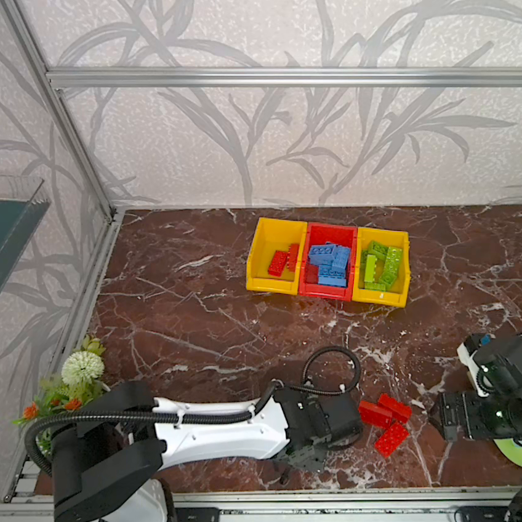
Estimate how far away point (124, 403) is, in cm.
45.7
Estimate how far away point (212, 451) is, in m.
0.500
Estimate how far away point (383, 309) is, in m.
1.033
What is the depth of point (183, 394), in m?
0.910
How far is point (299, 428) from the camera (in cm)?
57.8
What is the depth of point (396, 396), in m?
0.905
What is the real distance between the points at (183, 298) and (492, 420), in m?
0.702
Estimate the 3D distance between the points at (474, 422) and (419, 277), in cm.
50.0
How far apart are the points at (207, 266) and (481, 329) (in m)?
0.655
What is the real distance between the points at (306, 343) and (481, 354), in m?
0.454
